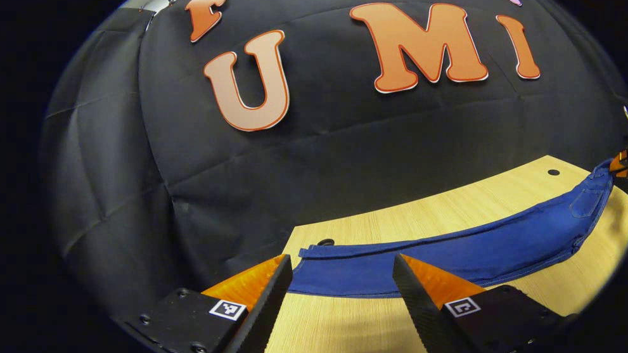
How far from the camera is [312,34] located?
41.7 centimetres

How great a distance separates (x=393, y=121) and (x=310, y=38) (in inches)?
13.85

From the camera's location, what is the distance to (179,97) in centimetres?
56.5

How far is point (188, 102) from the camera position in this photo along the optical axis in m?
0.576

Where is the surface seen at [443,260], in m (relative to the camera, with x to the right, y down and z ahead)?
(0.277, 0.215, 0.344)

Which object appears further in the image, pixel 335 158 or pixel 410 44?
pixel 335 158

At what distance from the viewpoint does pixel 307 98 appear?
1.705 feet

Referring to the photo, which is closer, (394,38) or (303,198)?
(394,38)

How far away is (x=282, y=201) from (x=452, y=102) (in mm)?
673

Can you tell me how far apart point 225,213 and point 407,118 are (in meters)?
0.727

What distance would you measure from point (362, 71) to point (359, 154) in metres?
0.273

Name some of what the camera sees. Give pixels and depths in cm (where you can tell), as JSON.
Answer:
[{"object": "table", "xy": [341, 352]}, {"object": "booth wall", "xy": [341, 149], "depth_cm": 58.8}, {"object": "cuffs", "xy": [327, 253], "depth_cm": 52.0}, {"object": "blue jeans", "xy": [480, 253], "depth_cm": 30.2}]

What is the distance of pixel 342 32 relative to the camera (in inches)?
15.70

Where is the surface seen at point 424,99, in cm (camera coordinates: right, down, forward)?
(29.4, -24.1, 45.4)

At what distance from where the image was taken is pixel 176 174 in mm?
643

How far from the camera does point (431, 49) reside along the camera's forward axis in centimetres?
36.3

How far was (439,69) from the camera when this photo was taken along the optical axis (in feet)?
1.279
